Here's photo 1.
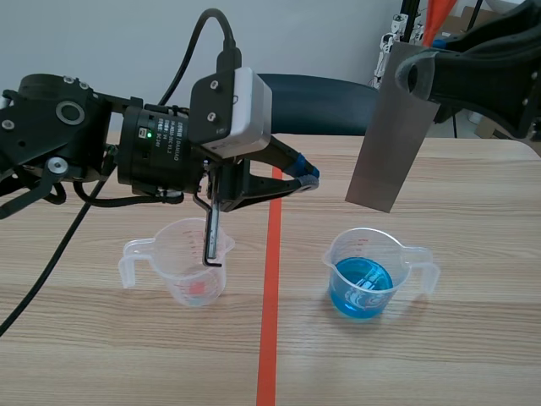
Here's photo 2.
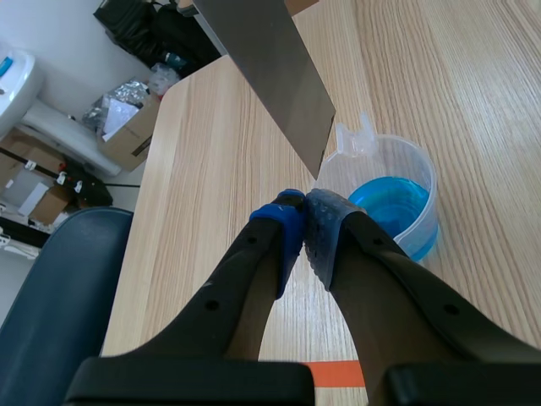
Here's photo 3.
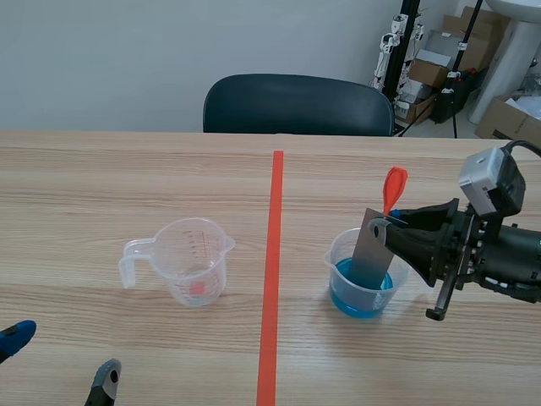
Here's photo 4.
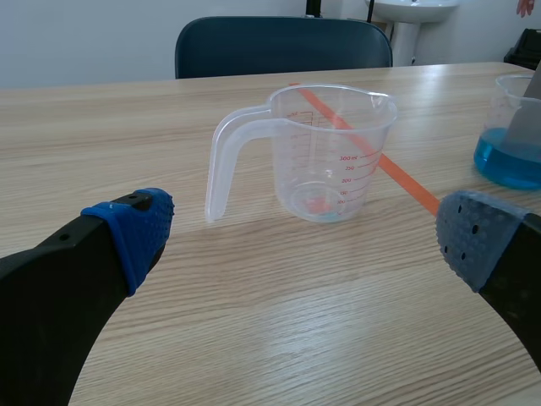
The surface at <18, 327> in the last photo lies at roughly 58 mm from the camera.
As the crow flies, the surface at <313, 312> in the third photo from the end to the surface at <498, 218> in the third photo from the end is 173 mm.
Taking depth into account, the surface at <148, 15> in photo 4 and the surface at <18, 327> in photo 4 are 1413 mm apart.
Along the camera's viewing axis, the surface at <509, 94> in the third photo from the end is 303 mm out.
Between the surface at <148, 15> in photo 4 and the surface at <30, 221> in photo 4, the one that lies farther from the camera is the surface at <148, 15> in photo 4.
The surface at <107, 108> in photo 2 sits 2044 mm from the camera.
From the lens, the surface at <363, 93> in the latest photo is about 262 mm away.
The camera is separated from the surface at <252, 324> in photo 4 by 191 mm.
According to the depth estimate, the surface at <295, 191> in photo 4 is 251 mm from the camera.
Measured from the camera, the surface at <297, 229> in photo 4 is 260 mm away.
